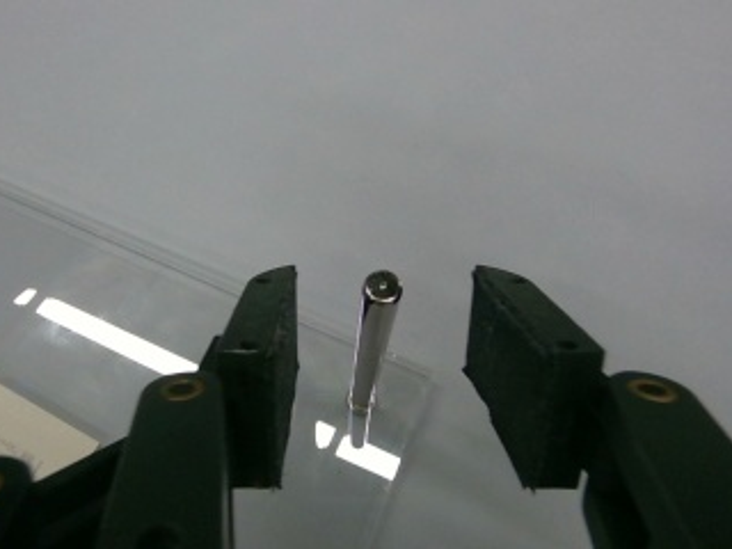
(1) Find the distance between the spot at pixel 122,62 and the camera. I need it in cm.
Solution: That's 18.8cm.
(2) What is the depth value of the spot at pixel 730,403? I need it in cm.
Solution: Close to 13.6cm.
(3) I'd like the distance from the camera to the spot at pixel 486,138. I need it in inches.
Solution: Looks like 7.0in.
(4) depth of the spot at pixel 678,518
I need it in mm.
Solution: Estimated at 50mm.
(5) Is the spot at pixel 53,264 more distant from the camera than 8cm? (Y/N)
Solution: Y
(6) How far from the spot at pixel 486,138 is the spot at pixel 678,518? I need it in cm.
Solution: Best guess: 14.7cm.
